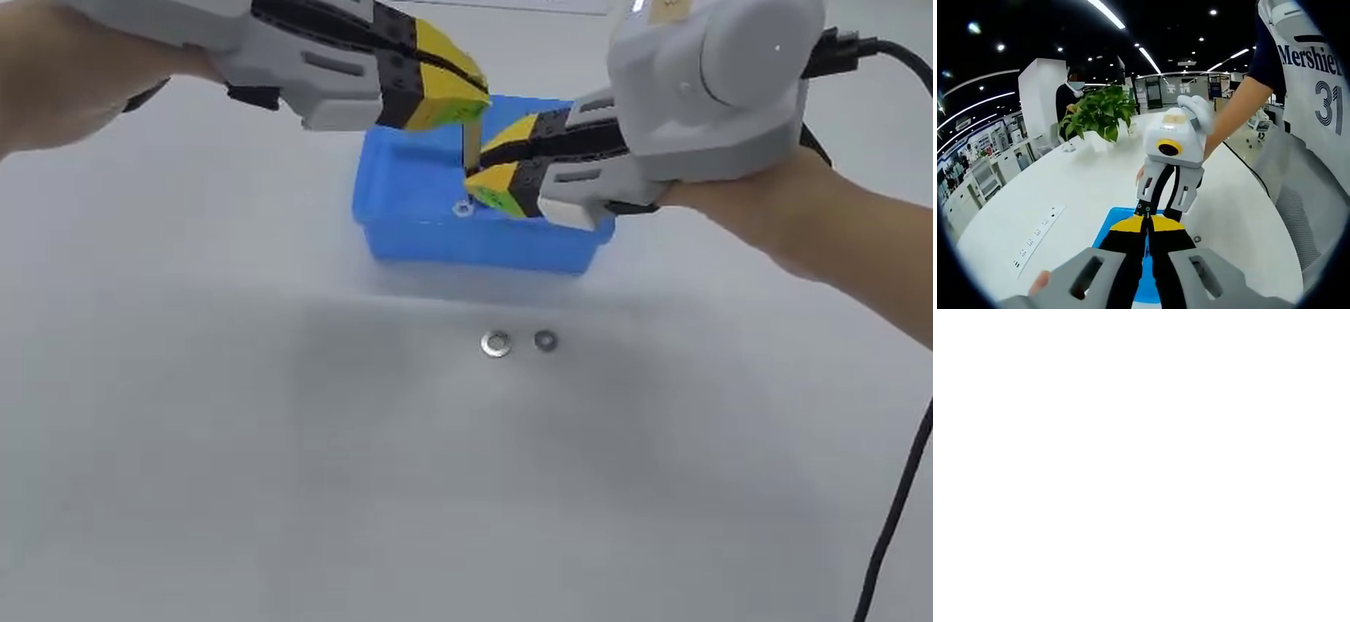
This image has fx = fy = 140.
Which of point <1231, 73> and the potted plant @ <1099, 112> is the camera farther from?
point <1231, 73>

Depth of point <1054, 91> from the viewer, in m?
2.30

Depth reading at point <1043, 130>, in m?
2.18

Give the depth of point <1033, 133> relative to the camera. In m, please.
2.15

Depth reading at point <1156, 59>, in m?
4.08

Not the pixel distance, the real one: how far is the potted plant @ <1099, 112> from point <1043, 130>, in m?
2.52

